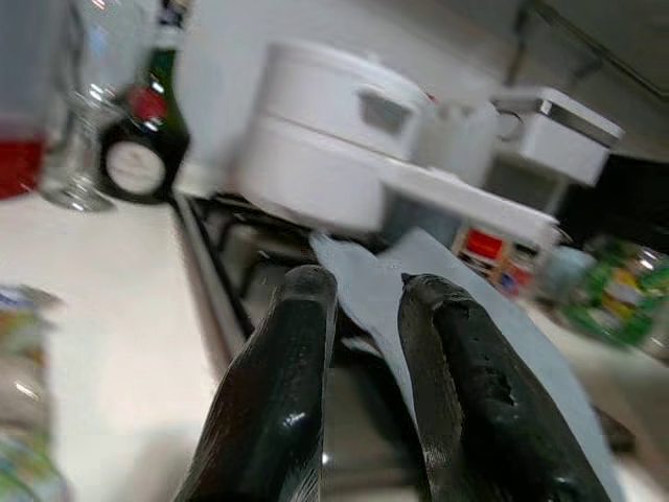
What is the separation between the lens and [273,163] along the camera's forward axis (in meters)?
0.41

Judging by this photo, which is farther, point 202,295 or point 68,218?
point 68,218

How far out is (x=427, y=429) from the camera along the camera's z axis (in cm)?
7.9

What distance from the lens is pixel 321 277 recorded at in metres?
0.09

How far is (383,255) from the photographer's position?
1.235ft

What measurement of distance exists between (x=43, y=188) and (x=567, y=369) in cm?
46.6

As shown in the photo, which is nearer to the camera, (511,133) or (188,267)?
(188,267)

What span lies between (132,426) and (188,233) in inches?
10.41

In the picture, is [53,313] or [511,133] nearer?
[53,313]

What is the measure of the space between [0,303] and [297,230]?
287 mm

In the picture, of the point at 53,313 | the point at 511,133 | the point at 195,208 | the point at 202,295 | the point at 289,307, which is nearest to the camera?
the point at 289,307

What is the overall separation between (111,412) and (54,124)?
1.168 feet

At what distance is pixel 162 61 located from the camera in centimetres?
45.5

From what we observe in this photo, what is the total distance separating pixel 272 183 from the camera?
1.367 ft

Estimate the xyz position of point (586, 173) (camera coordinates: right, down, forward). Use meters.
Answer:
(0.471, -0.133, 0.756)

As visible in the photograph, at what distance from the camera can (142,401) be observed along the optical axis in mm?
180

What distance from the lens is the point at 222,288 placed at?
294mm

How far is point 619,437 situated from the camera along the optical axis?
27.5 centimetres

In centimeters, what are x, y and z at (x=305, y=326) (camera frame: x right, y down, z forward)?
(-0.4, 1.3, 6.8)

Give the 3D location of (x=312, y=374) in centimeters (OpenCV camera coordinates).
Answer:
(-0.3, 1.9, 6.0)

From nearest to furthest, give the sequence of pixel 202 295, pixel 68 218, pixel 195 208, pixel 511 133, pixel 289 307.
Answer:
1. pixel 289 307
2. pixel 202 295
3. pixel 68 218
4. pixel 195 208
5. pixel 511 133

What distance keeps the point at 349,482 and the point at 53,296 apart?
19.3 centimetres

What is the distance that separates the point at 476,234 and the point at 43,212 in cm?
48.5
